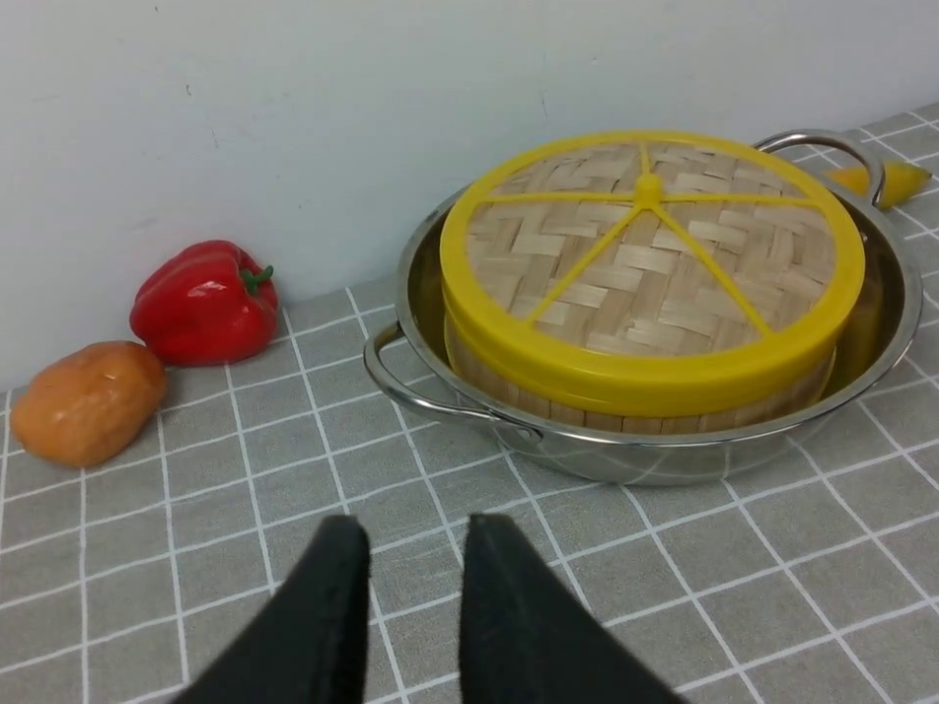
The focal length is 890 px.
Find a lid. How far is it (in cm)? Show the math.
Location: (653, 258)
Edges: (443, 274), (863, 274)
Size in pixels = 863 - 443 = 420 px
Real size ≈ 20.4 cm
Distance = focal length * real size / size in pixels = 890 * 20.4 / 420 = 43.2 cm
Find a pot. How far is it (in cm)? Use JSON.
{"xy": [605, 456], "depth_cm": 42.4}
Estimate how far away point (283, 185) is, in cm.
57.5
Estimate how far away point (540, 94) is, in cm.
59.3
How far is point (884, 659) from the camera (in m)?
0.376
